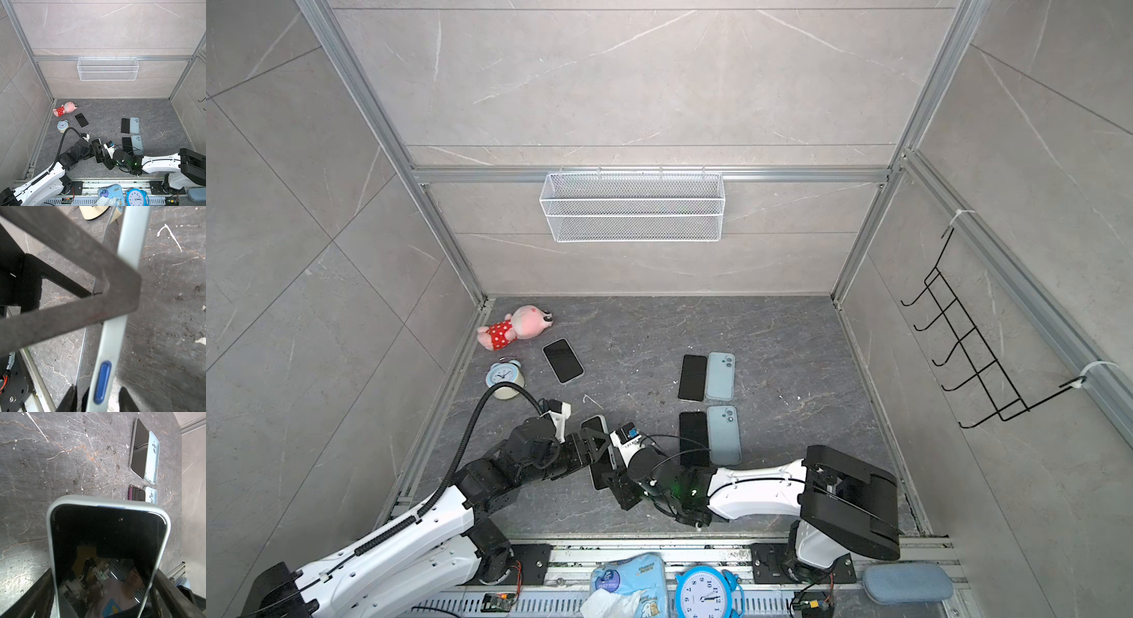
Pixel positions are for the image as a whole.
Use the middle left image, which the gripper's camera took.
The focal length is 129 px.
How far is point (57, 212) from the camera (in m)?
0.04
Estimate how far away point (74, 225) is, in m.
0.04
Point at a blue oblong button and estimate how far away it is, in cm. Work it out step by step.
Location: (102, 378)
Edges: (97, 404), (107, 360)
Apparent size = √((107 − 97)² + (404 − 360)²) = 45 px
Actual size ≈ 2.1 cm
Depth = focal length × actual size ÷ apparent size = 129 × 2.1 ÷ 45 = 6.0 cm
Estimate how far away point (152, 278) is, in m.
0.20
